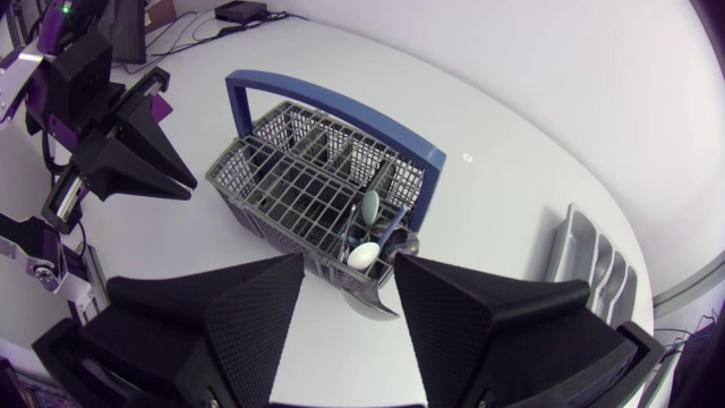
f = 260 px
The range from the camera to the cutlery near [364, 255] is 192 mm.
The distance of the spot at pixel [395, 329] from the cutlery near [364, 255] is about 163 mm.
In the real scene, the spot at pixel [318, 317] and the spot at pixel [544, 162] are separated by 553 mm, point to point.
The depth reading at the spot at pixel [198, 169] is 397 mm.
